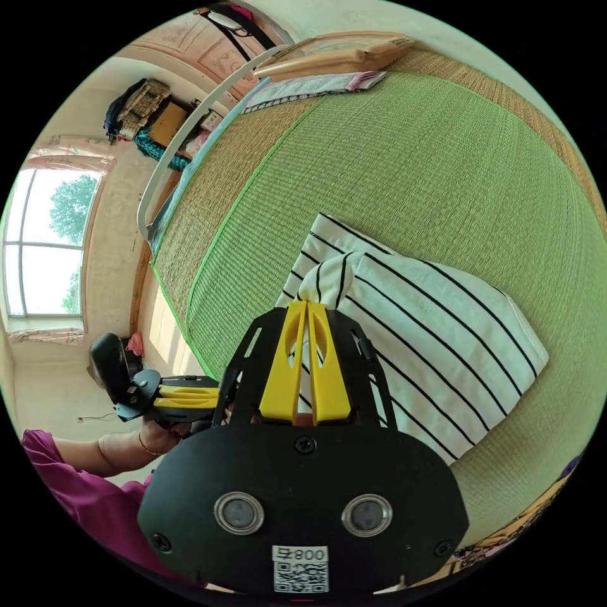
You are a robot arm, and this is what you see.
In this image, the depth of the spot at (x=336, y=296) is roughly 18.3 centimetres.
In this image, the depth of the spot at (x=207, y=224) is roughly 32.6 centimetres.
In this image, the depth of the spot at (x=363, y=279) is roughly 17.3 centimetres.
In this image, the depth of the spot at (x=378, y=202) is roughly 18.1 centimetres.
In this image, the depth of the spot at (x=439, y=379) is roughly 14.2 centimetres.
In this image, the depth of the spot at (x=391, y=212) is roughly 17.5 centimetres.
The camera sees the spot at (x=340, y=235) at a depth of 18.2 centimetres.
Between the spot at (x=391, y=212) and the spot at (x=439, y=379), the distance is 19.2 centimetres.
